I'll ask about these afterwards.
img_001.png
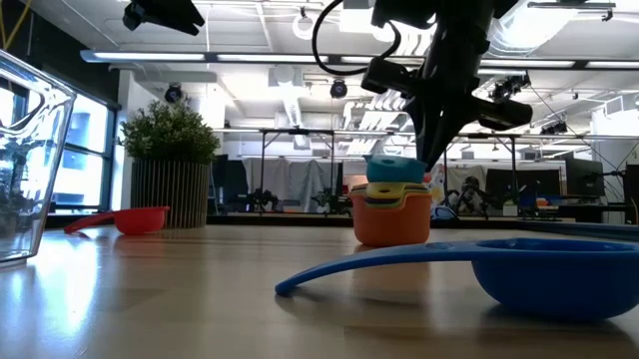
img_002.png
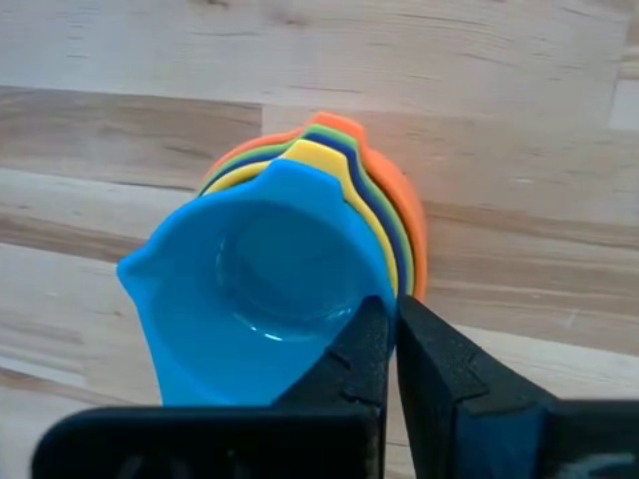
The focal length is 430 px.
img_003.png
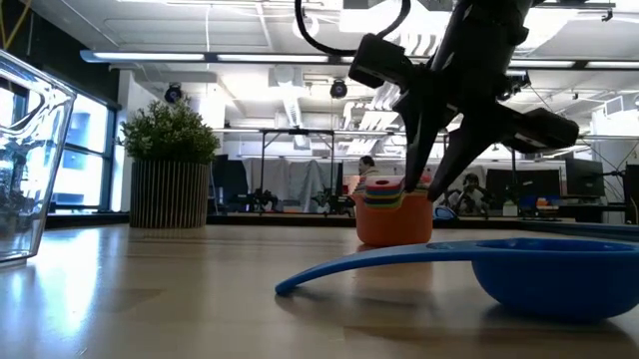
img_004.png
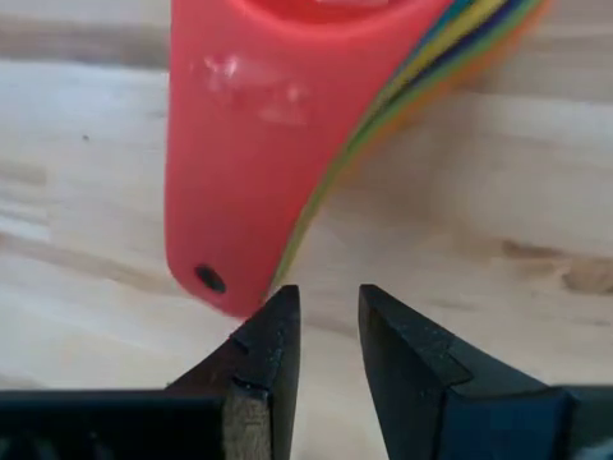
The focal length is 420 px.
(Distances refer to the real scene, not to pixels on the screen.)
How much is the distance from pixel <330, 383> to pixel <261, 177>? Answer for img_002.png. About 0.056 m.
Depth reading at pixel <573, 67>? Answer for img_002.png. About 0.150 m.
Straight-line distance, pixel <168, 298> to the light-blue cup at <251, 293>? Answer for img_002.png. About 0.027 m.
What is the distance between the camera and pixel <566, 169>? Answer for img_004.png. About 0.127 m.
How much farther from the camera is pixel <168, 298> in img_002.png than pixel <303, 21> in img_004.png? 0.045 m.
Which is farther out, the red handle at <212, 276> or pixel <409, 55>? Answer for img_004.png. The red handle at <212, 276>.
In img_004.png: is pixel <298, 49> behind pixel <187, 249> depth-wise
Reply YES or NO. NO.
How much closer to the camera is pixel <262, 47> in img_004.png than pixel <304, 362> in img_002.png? 0.055 m.
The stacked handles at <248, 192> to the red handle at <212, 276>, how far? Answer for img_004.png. About 0.028 m.
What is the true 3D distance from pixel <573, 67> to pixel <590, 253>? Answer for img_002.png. About 0.071 m.
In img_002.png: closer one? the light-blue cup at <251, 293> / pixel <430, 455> Pixel <430, 455>.
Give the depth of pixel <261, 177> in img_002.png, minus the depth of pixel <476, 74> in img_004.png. -0.024 m.
